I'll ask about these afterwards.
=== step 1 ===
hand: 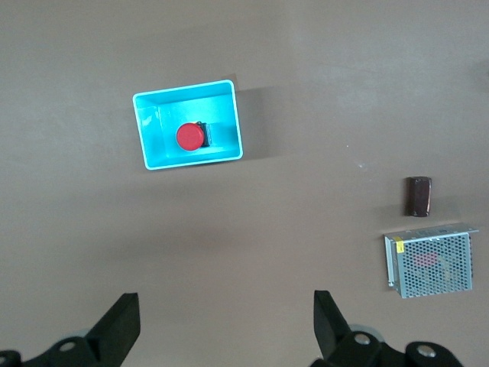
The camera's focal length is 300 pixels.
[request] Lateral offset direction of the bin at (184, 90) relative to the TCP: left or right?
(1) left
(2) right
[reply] 1
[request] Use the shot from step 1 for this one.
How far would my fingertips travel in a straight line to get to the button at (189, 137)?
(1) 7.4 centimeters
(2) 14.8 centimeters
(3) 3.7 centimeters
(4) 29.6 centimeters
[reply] 4
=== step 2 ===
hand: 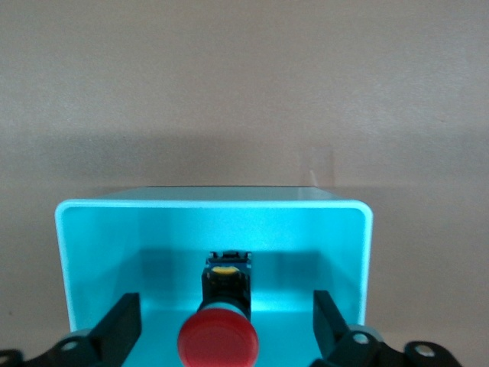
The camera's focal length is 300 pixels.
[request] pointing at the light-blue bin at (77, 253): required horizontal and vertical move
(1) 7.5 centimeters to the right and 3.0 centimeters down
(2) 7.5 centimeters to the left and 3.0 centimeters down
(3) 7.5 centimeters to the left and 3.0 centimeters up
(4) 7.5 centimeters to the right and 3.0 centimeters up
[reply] 3
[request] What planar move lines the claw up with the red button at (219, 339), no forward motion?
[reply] 0.3 centimeters to the left and 1.0 centimeters down.
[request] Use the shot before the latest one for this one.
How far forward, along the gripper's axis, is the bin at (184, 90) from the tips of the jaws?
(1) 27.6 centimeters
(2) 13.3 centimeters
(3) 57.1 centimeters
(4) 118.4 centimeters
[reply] 1
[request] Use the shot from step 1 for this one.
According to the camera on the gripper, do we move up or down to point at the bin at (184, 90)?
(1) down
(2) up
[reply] 2
